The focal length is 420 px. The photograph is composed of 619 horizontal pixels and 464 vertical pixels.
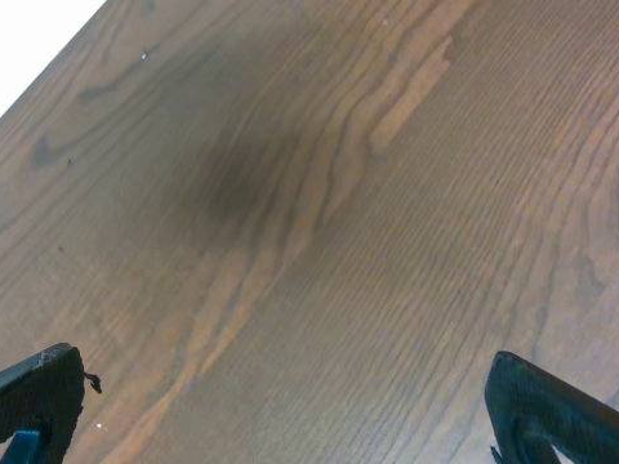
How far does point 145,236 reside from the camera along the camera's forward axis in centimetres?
35.5

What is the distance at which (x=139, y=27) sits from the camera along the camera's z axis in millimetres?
422

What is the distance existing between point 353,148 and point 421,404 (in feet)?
0.652

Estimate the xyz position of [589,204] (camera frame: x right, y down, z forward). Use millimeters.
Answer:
(198, -20, 310)

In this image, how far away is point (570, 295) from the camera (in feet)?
0.968

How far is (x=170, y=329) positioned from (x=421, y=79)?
292 mm

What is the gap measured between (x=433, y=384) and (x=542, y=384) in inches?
9.08

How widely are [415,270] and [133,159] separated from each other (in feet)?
0.880

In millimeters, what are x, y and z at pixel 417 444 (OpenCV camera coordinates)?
(71, 141, 284)

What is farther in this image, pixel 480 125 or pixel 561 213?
pixel 480 125

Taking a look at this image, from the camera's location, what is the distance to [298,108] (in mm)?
367

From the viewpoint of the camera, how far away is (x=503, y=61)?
0.350 meters

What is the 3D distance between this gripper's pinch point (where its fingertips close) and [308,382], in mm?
222

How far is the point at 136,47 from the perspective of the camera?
41.6cm

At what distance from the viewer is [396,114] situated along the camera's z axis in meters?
0.351

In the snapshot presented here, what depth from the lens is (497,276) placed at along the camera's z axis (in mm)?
305

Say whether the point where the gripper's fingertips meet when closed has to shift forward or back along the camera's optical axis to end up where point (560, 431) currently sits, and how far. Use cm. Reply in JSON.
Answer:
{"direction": "back", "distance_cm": 2.1}

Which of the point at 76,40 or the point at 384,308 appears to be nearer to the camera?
the point at 384,308

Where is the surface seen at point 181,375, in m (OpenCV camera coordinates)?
(-0.100, 0.112, 0.318)

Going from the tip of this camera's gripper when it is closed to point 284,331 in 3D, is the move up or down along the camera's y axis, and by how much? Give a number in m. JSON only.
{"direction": "down", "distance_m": 0.041}

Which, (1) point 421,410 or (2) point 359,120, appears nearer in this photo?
(1) point 421,410

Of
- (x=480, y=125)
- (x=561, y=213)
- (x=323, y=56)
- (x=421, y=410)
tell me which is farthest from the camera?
(x=323, y=56)

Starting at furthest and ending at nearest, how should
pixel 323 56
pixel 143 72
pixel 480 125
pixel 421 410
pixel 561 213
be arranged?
pixel 143 72 → pixel 323 56 → pixel 480 125 → pixel 561 213 → pixel 421 410

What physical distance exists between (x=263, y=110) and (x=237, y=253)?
0.432 feet

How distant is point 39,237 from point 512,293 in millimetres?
401

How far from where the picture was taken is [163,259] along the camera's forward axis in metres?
0.347

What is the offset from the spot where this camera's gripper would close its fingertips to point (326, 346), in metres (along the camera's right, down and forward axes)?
(0.019, 0.049, 0.214)
